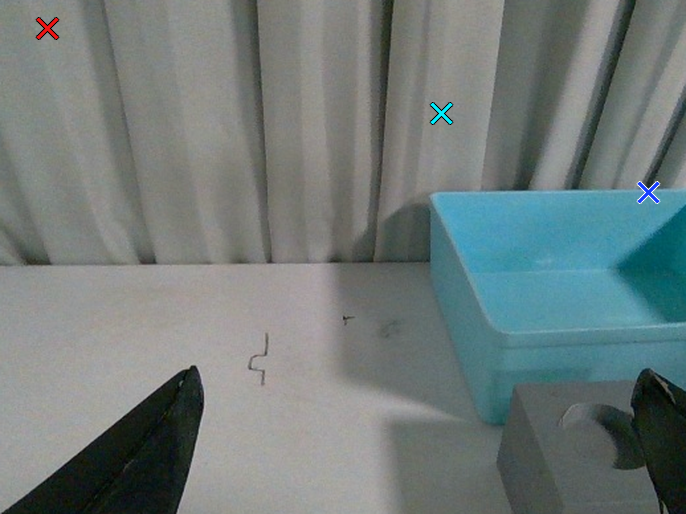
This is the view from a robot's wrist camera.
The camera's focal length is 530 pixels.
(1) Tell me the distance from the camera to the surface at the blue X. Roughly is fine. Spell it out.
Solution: Twenty-two inches.
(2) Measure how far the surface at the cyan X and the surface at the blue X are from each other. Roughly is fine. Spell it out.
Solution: Ten inches.
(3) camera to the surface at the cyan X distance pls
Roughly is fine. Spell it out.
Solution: Twenty inches.
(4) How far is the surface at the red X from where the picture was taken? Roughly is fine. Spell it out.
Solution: Nineteen inches.
